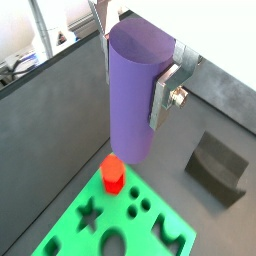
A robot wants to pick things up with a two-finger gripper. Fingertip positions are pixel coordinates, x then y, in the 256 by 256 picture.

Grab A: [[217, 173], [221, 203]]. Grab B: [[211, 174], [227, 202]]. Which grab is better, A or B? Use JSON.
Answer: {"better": "A", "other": "slips"}

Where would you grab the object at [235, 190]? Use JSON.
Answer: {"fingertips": [[197, 183], [209, 167]]}

